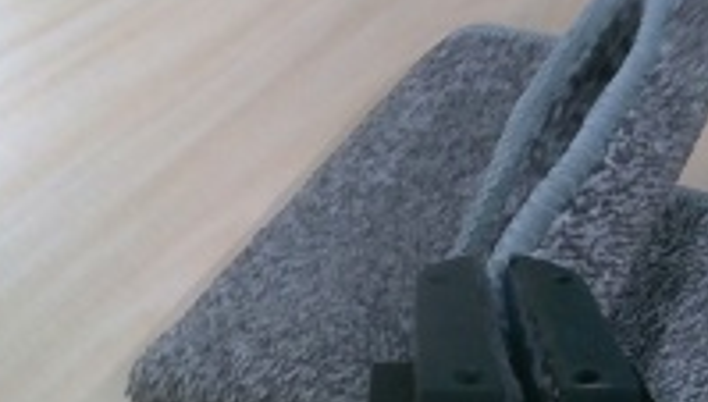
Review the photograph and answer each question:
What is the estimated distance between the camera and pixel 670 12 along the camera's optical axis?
0.582ft

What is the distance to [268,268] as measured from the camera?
216mm

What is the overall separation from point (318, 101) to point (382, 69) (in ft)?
0.10

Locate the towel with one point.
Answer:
(375, 289)

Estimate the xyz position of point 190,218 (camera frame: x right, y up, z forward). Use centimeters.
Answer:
(-4.9, -0.6, 23.9)

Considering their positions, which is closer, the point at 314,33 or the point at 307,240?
the point at 307,240

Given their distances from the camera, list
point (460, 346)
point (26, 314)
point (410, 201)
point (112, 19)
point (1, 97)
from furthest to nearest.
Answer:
point (112, 19) > point (1, 97) > point (410, 201) > point (26, 314) > point (460, 346)

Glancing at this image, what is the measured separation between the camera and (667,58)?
0.17 m

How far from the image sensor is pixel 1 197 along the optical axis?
23.8 centimetres

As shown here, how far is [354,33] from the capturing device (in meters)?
0.31

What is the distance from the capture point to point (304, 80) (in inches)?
11.25

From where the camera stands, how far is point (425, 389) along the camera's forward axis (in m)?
0.08

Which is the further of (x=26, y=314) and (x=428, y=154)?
(x=428, y=154)

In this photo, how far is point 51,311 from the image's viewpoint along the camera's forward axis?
0.21 metres

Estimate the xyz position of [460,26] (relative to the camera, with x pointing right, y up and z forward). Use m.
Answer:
(0.043, 0.069, 0.315)

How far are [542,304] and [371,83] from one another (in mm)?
204

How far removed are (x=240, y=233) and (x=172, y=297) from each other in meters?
0.03

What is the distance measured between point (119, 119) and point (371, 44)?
9.9 centimetres
